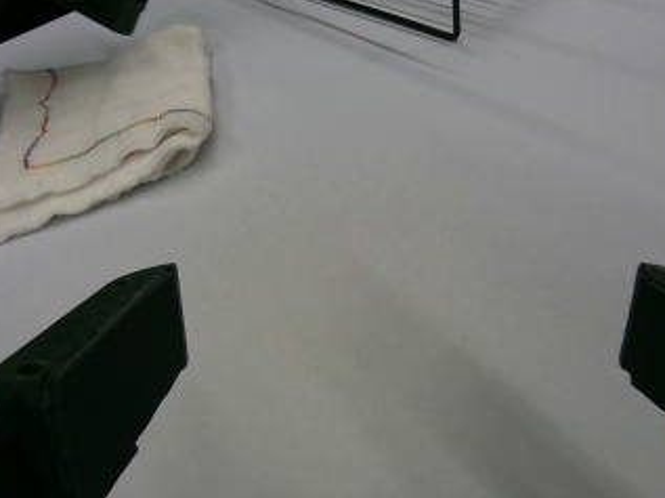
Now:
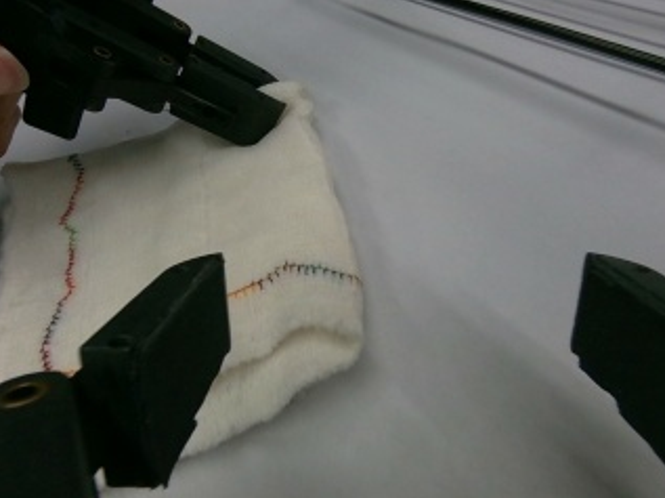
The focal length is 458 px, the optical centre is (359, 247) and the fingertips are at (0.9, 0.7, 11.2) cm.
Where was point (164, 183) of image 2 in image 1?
[106, 80]
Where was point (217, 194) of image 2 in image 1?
[138, 83]
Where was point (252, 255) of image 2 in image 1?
[153, 107]
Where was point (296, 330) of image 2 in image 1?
[170, 133]
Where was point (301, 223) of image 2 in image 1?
[183, 92]
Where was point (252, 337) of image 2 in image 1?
[145, 138]
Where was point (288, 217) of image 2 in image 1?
[177, 90]
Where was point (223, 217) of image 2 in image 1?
[140, 93]
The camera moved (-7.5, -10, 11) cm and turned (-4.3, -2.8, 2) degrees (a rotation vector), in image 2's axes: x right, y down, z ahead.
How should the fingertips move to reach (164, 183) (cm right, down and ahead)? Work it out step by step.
Same point in image 1: (106, 80)
Lens distortion: small
Without the rotation = (106, 80) rotated by (4.3, 2.8, -2) degrees = (121, 54)
Parallax in y = 54 - 183 = -129 px
Pixels from centre = 54 - 247 = -193 px
Depth = (focal length × move down - pixels from centre × move ahead) / parallax = (458 × (-10) - (-193) × 11) / (-129) = (-4580 - (-2123)) / (-129) = -2457 / (-129) = 19.0 cm
Right of the camera = (x - centre x) × depth / focal length = (164 - 359) × 19.0 / 458 = -8.1 cm
Down from the camera = (y - centre y) × depth / focal length = (183 - 247) × 19.0 / 458 = -2.7 cm
From the fingertips = (right, down, depth) - fingertips = (-8.1, -2.7, 19.0) - (0.9, 0.7, 11.2) = (-9.0, -3.4, 7.8) cm
Between the fingers? no
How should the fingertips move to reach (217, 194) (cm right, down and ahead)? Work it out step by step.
Same point in image 1: (138, 83)
Lens distortion: small
Without the rotation = (138, 83) rotated by (4.3, 2.8, -2) degrees = (153, 55)
Parallax in y = 55 - 194 = -139 px
Pixels from centre = 55 - 247 = -192 px
Depth = (focal length × move down - pixels from centre × move ahead) / parallax = (458 × (-10) - (-192) × 11) / (-139) = (-4580 - (-2112)) / (-139) = -2468 / (-139) = 17.8 cm
Right of the camera = (x - centre x) × depth / focal length = (217 - 359) × 17.8 / 458 = -5.5 cm
Down from the camera = (y - centre y) × depth / focal length = (194 - 247) × 17.8 / 458 = -2.1 cm
From the fingertips = (right, down, depth) - fingertips = (-5.5, -2.1, 17.8) - (0.9, 0.7, 11.2) = (-6.4, -2.8, 6.6) cm
Between the fingers? no
